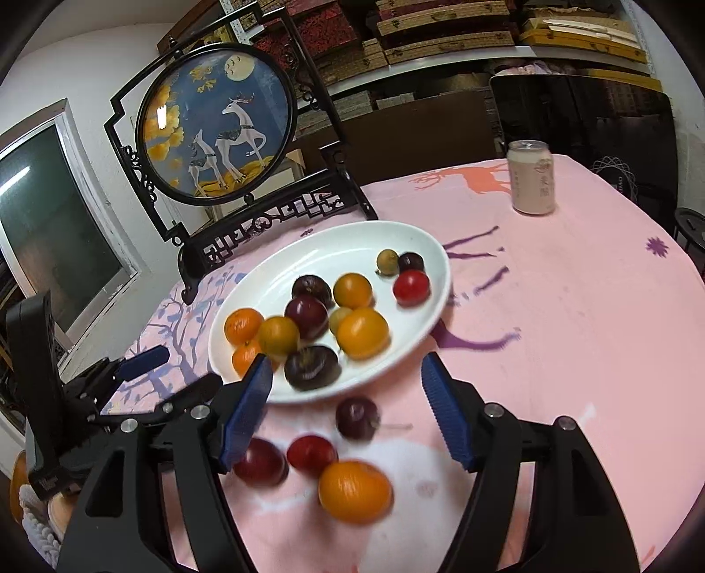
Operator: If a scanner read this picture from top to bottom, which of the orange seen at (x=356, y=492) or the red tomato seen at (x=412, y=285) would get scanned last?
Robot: the orange
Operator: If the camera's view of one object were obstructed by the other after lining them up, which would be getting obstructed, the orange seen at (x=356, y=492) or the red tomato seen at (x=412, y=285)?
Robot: the red tomato
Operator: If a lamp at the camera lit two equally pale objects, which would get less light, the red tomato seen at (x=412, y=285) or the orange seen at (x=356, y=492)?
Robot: the red tomato
